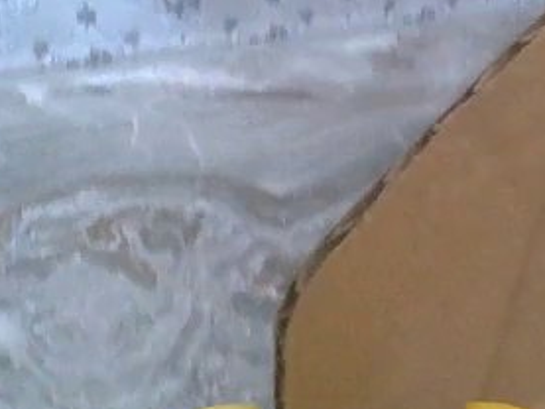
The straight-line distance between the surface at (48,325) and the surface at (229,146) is 13.2 cm.
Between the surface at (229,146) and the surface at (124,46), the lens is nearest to the surface at (229,146).
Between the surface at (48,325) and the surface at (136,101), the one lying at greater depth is the surface at (136,101).
